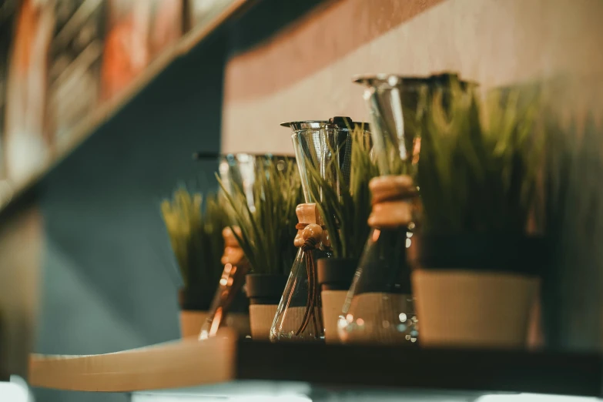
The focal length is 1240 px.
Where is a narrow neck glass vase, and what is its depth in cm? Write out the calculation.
Location: (312, 232)
Endpoints: (295, 340), (330, 119)
Size in pixels = √((330 − 295)² + (340 − 119)²) = 224 px
True size ≈ 22.9 cm
Depth = focal length × true size ÷ size in pixels = 1240 × 22.9 ÷ 224 = 126.8 cm
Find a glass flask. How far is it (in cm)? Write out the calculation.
Location: (390, 210)
Endpoints: (374, 342), (407, 78)
Size in pixels = √((407 − 374)² + (342 − 78)²) = 266 px
True size ≈ 22.9 cm
Depth = focal length × true size ÷ size in pixels = 1240 × 22.9 ÷ 266 = 106.8 cm
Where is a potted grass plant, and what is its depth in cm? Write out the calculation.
Location: (479, 221)
Endpoints: (474, 346), (481, 101)
Size in pixels = √((481 − 474)² + (346 − 101)²) = 245 px
True size ≈ 19.7 cm
Depth = focal length × true size ÷ size in pixels = 1240 × 19.7 ÷ 245 = 99.7 cm
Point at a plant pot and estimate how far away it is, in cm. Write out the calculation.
Location: (477, 289)
Endpoints: (418, 312), (544, 262)
Size in pixels = √((544 − 418)² + (312 − 262)²) = 136 px
True size ≈ 10.8 cm
Depth = focal length × true size ÷ size in pixels = 1240 × 10.8 ÷ 136 = 98.5 cm
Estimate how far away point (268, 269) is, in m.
1.42
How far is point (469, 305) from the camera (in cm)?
98.0
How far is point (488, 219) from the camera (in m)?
0.99
